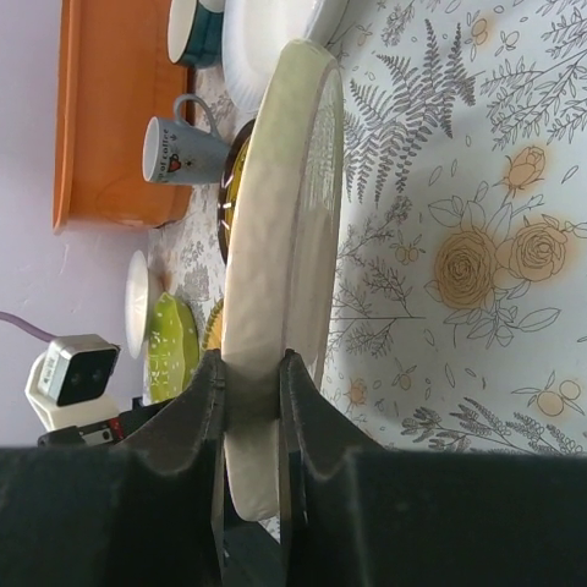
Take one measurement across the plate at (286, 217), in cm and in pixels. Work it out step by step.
True size ≈ 14.4 cm
Edges: (251, 520), (307, 41)
Apparent size = √((307 − 251)² + (520 − 41)²) = 482 px
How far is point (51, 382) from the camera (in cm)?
30.4
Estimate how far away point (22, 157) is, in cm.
83.2
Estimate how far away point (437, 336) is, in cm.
26.4
